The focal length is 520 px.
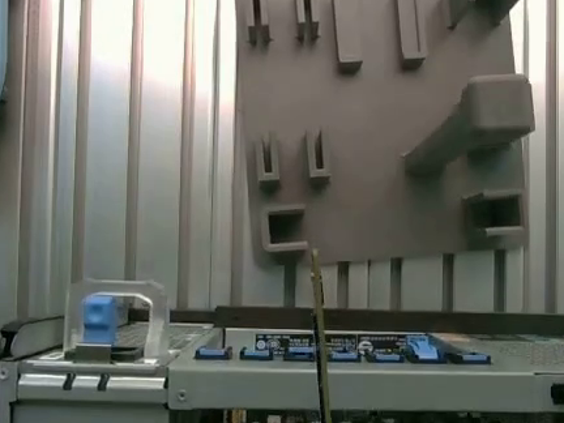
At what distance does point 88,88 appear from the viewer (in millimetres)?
401

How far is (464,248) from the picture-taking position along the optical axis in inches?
14.94

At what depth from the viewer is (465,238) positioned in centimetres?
38.0

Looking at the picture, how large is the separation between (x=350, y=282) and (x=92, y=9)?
286mm

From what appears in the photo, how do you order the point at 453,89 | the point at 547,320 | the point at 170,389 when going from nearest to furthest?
the point at 170,389
the point at 547,320
the point at 453,89

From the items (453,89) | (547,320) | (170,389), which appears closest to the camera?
(170,389)

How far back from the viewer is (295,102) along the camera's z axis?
39.2 centimetres

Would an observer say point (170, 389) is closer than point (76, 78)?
Yes

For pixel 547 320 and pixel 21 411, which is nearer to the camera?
pixel 21 411

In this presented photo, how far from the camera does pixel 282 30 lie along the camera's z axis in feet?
1.31

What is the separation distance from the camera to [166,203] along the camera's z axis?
390 millimetres

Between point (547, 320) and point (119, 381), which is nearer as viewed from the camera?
point (119, 381)

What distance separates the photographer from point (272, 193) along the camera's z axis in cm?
38.5

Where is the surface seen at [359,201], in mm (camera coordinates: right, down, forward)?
(58, -7, 383)

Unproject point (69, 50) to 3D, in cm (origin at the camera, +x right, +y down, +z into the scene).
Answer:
(-15.9, -12.1, 40.4)

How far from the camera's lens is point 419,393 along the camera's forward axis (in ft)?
0.68

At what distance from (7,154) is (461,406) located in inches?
14.11

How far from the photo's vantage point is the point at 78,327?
0.24m

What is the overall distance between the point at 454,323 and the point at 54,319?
0.26 metres

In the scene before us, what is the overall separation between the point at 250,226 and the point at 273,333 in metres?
0.08

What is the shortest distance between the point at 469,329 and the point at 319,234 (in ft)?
0.42

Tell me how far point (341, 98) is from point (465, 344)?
0.646 feet

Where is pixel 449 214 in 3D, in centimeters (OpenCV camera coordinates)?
(12.5, 0.3, 38.2)
